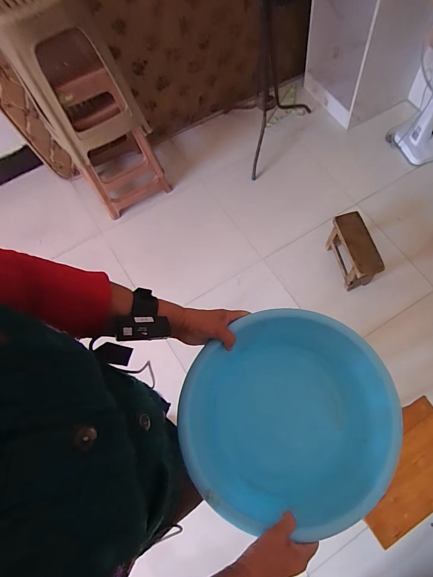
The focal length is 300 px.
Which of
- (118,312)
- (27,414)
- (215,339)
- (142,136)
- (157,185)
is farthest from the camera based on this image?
(157,185)

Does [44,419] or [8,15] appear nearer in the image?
[44,419]

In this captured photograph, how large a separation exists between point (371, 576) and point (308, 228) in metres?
1.495

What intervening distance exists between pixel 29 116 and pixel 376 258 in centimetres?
156.7

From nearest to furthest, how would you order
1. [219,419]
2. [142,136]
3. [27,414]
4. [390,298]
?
[27,414]
[219,419]
[390,298]
[142,136]

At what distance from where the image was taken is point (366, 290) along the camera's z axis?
1.309 m

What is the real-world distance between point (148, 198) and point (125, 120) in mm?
367

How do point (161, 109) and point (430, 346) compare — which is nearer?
point (430, 346)

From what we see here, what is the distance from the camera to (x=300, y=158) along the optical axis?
175.0 centimetres

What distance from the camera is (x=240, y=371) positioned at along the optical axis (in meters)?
0.646

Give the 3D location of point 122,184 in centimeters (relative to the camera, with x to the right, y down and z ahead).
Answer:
(-39.4, -44.0, 160.2)

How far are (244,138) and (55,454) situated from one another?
176.1cm

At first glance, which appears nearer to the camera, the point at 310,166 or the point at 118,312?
the point at 118,312

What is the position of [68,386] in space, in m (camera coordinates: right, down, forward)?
(-0.120, 0.088, 0.266)

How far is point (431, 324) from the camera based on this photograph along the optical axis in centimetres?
118.0

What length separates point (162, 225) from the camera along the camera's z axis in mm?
1780

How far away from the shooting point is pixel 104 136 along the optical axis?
4.540 feet

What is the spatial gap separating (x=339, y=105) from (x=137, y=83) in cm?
101.4

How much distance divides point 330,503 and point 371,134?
6.083ft

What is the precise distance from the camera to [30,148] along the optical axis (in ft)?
5.559

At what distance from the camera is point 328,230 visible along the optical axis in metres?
1.438

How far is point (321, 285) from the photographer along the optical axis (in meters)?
1.335

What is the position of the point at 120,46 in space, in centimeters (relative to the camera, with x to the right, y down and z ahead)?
(-34.3, -92.9, 150.4)
